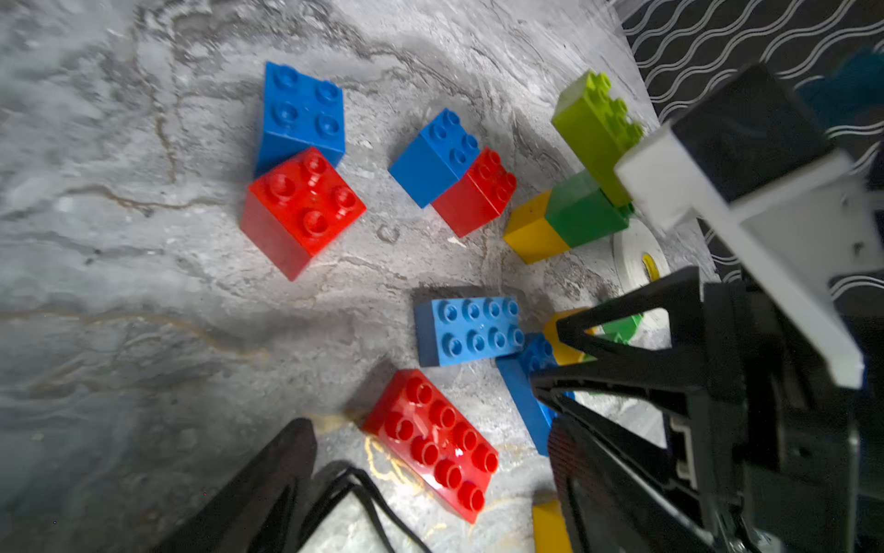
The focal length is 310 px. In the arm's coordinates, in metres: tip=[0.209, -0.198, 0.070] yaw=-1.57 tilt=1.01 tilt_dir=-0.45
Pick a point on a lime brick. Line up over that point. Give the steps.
Lime brick: at (590, 121)
Spot straight below the gripper: (376, 428)
Error right in the image ≈ 0.072 m
Error up in the image ≈ 0.130 m
Image right, in the arm's axes = (cos(yaw), sin(yaw)) = (cos(-1.57), sin(-1.57)) = (0.001, -1.000)
Image up, in the arm's axes = (-sin(yaw), cos(yaw)) = (1.000, 0.001)
Move = error right * image right + error up * image up = 0.072 * (0.001, -1.000) + 0.130 * (1.000, 0.001) = (0.130, -0.072) m
New position = tip + move = (0.209, -0.198) + (0.130, -0.072) = (0.339, -0.270) m
Distance to move = sqrt(0.130^2 + (-0.072)^2) = 0.149 m
Already lined up (within 0.02 m)? 0.149 >= 0.02, so no
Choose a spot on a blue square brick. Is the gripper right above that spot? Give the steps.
Blue square brick: at (431, 166)
Spot straight below the gripper: (376, 428)
Error right in the image ≈ 0.017 m
Error up in the image ≈ 0.122 m
Image right, in the arm's axes = (cos(yaw), sin(yaw)) = (cos(-1.57), sin(-1.57)) = (0.001, -1.000)
Image up, in the arm's axes = (-sin(yaw), cos(yaw)) = (1.000, 0.001)
Move = error right * image right + error up * image up = 0.017 * (0.001, -1.000) + 0.122 * (1.000, 0.001) = (0.122, -0.017) m
New position = tip + move = (0.209, -0.198) + (0.122, -0.017) = (0.331, -0.215) m
Distance to move = sqrt(0.122^2 + (-0.017)^2) = 0.123 m
Lined up (within 0.02 m)? 0.123 >= 0.02, so no
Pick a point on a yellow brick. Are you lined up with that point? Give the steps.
Yellow brick: at (532, 237)
Spot straight below the gripper: (376, 428)
Error right in the image ≈ 0.110 m
Error up in the image ≈ 0.111 m
Image right, in the arm's axes = (cos(yaw), sin(yaw)) = (cos(-1.57), sin(-1.57)) = (0.001, -1.000)
Image up, in the arm's axes = (-sin(yaw), cos(yaw)) = (1.000, 0.001)
Move = error right * image right + error up * image up = 0.110 * (0.001, -1.000) + 0.111 * (1.000, 0.001) = (0.111, -0.110) m
New position = tip + move = (0.209, -0.198) + (0.111, -0.110) = (0.320, -0.308) m
Distance to move = sqrt(0.111^2 + (-0.110)^2) = 0.156 m
Lined up (within 0.02 m)? 0.156 >= 0.02, so no
